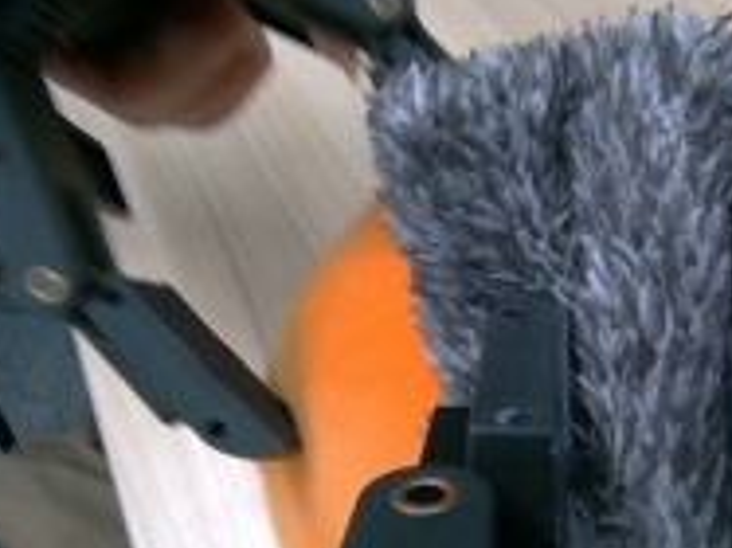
Along the viewing direction, how far away is the orange plush toy at (354, 358) in centimetres? Round it. Just the number.
15
Depth estimate for the grey cloth at (659, 158), please. In centimetres, please. Round it. Just the number.
9
Which of point (471, 244) and point (694, 448) is the camera farther from?
point (471, 244)
Depth of point (420, 135) from the viewer in centimetres? Round it. Just the number.
11
What's the distance from my viewpoint to point (600, 467) in centimetres? Round it. Just the number.
8
